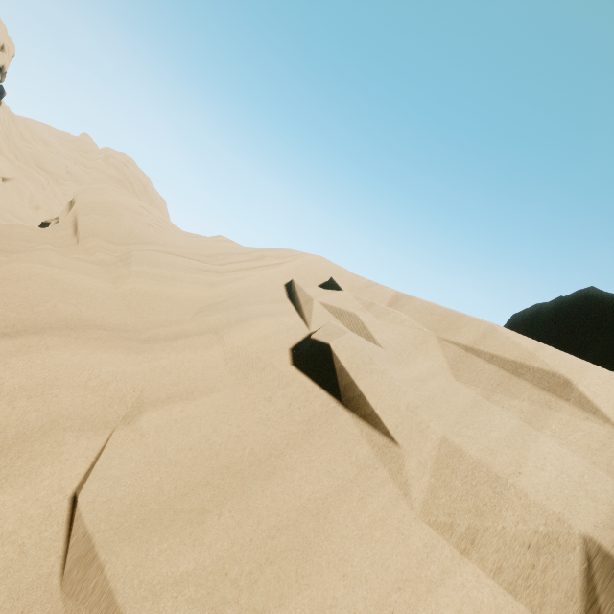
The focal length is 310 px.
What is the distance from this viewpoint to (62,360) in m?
2.56

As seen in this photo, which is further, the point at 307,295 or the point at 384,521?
the point at 307,295

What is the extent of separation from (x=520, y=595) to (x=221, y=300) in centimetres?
400

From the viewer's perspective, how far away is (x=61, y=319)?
2938 millimetres

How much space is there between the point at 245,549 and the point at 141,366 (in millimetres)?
1823

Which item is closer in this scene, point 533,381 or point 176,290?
point 533,381

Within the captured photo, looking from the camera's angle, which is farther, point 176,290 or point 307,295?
point 176,290

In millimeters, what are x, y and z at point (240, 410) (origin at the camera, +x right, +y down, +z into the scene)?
(-558, 863, 2570)

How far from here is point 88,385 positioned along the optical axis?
251 cm

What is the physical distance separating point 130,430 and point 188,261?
3770 mm

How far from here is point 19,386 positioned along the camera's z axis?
2318 millimetres

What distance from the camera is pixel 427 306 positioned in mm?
3688

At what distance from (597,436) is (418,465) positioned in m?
1.09

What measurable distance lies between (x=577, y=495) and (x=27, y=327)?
414cm

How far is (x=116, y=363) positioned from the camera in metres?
2.75

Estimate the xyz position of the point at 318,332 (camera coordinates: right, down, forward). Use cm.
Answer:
(11, 24, 293)

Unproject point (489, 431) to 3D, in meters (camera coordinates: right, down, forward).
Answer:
(1.22, 0.83, 2.05)

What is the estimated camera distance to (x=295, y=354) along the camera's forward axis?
2.99 meters

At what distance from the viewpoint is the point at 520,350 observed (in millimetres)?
2568

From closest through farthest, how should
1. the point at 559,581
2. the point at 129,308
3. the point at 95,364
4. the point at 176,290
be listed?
the point at 559,581 → the point at 95,364 → the point at 129,308 → the point at 176,290

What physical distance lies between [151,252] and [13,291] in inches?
95.8

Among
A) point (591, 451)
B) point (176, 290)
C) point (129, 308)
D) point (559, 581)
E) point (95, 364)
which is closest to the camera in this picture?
point (559, 581)

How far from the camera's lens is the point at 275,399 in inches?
104
